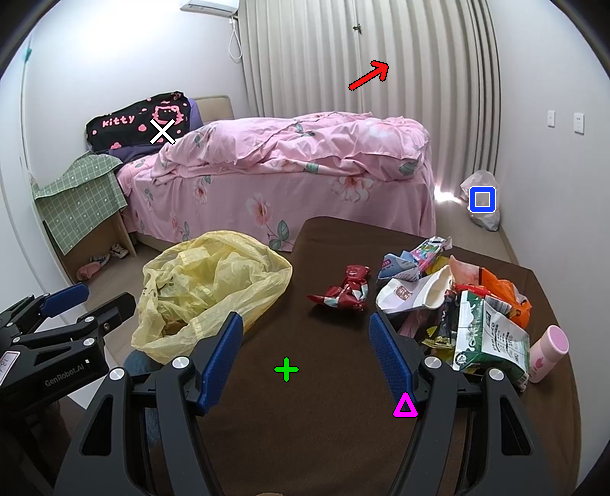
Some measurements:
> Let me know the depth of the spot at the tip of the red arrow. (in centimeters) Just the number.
158.7
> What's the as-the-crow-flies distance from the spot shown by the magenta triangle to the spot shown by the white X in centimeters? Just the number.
219.5
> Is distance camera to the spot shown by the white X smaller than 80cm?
nope
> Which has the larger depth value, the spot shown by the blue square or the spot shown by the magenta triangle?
spot shown by the blue square
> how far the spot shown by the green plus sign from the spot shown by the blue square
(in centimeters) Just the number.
182.0
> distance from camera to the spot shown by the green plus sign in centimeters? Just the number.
22.5
